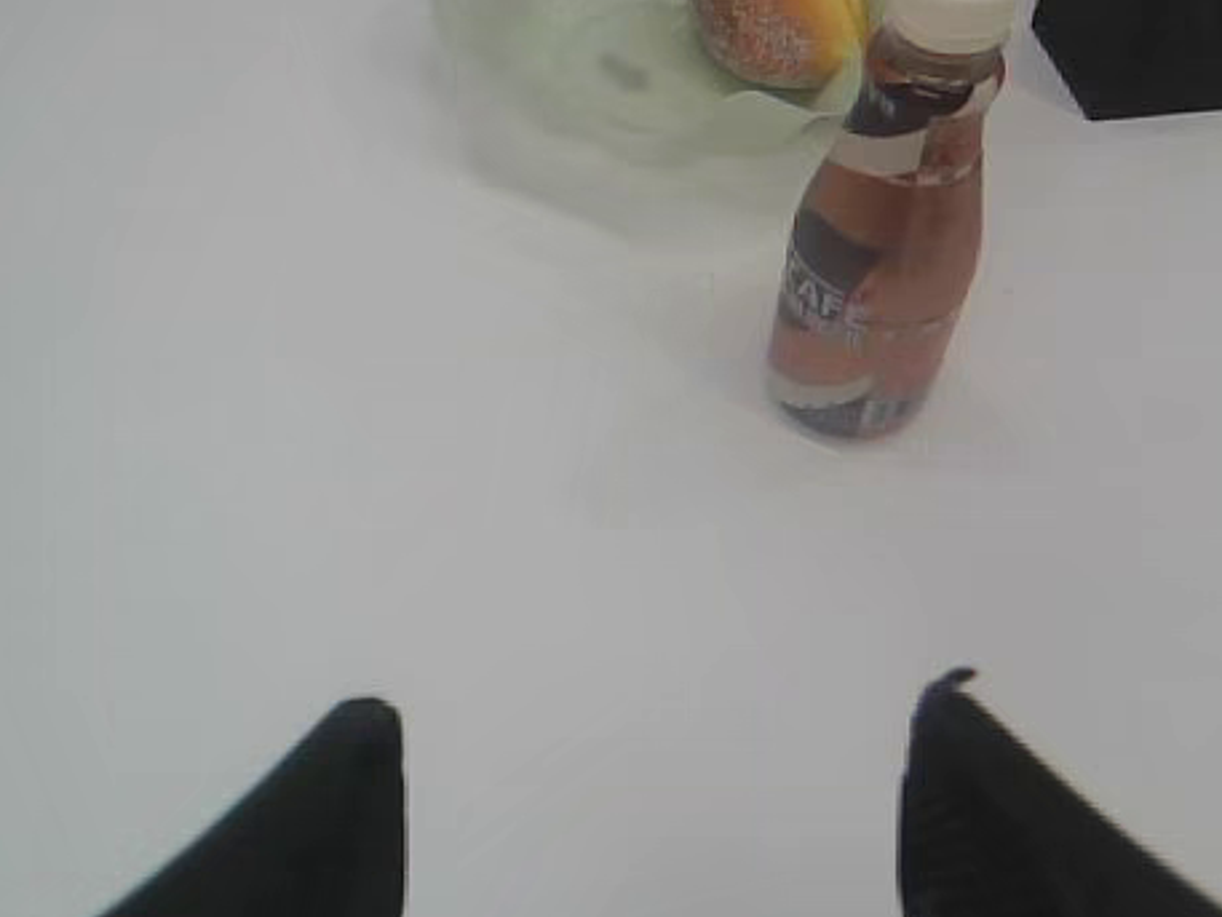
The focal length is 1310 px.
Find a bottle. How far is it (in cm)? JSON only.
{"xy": [881, 260], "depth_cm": 38.9}
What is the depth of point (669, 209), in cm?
52.2
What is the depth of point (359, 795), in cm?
10.1
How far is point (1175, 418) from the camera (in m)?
0.467
